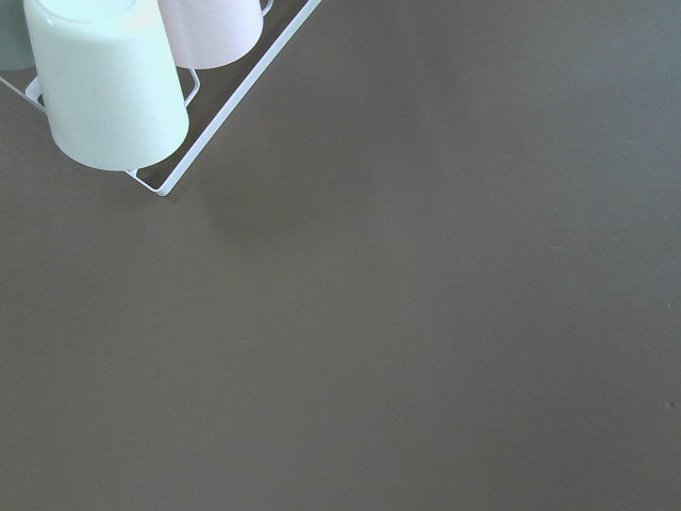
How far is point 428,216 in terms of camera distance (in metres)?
0.372

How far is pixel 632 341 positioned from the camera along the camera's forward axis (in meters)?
0.360

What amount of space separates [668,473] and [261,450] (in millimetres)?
290

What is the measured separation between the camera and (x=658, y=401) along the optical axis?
0.355 metres

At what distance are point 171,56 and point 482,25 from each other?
249mm

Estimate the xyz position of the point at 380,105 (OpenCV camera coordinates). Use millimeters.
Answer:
(30, -118, 383)

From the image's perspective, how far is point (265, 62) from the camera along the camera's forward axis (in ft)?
1.268

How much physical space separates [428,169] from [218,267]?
17.4 cm

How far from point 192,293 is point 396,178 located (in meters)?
0.175

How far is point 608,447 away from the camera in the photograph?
1.152ft

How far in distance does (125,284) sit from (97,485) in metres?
0.143

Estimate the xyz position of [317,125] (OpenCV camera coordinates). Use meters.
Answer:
(-0.018, -0.103, 0.381)

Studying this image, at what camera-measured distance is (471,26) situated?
391 mm

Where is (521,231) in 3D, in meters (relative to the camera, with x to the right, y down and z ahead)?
(0.135, -0.020, 0.371)

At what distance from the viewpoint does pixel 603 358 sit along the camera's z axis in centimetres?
35.9

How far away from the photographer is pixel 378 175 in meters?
0.376

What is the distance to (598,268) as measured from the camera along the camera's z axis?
0.367 metres

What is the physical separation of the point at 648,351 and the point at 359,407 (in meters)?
0.214
